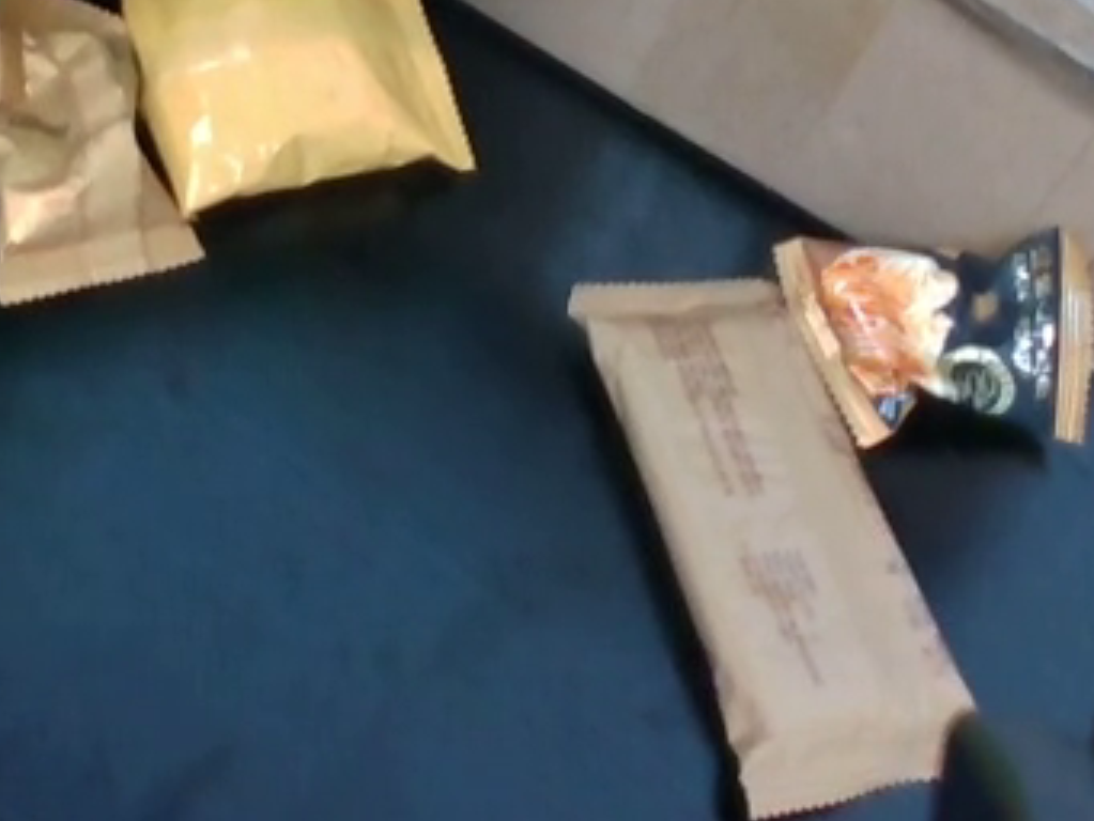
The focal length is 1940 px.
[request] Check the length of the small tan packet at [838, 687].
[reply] About 13.2cm
